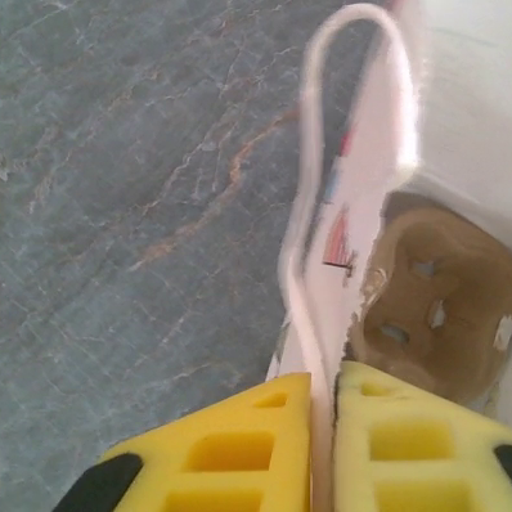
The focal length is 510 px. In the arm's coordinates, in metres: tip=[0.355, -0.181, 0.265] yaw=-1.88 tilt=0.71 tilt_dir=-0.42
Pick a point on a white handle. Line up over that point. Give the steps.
White handle: at (311, 67)
Where the gripper would land: (300, 350)
Error right in the image: about 0.007 m
Error up in the image: about 0.205 m
Image right, in the arm's axes = (cos(yaw), sin(yaw)) = (cos(-1.88), sin(-1.88)) = (-0.304, -0.953)
Image up, in the arm's axes = (-sin(yaw), cos(yaw)) = (0.953, -0.304)
Move = error right * image right + error up * image up = 0.007 * (-0.304, -0.953) + 0.205 * (0.953, -0.304) = (0.193, -0.069) m
Goal = tip + move = (0.355, -0.181) + (0.193, -0.069) = (0.548, -0.250) m
Length of the move = sqrt(0.193^2 + (-0.069)^2) = 0.205 m
Lined up before moving (within 0.02 m)? 0.205 >= 0.02, so no
